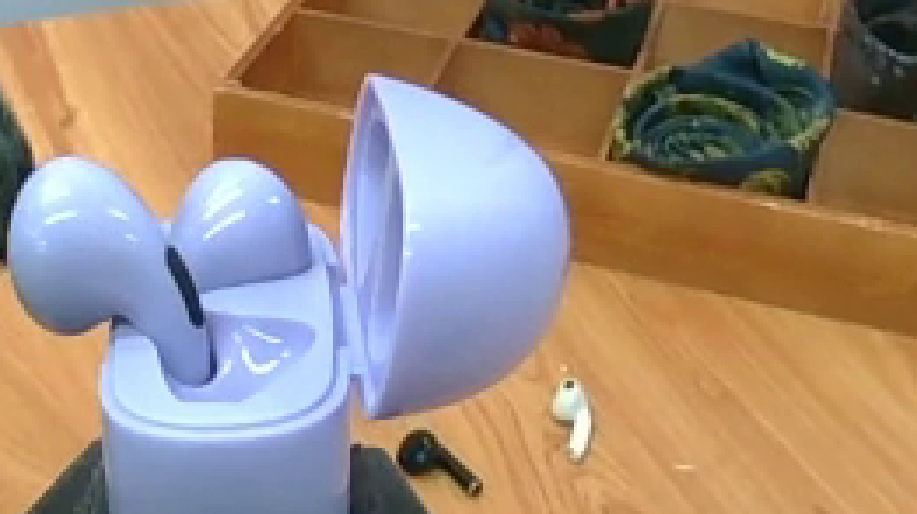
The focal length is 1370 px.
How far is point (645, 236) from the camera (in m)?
0.571
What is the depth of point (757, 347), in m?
0.546
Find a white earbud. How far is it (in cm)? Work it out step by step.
Position in the image: (89, 257)
Edges: (12, 220), (199, 298)
Size in the image = sqrt((199 - 12)^2 + (298 - 220)^2) = 203 px
True size: about 1.6 cm
Depth = focal length * true size / size in the image = 1370 * 1.6 / 203 = 10.8 cm
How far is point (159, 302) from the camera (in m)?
0.108
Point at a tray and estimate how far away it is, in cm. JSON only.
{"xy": [915, 236], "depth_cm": 53.0}
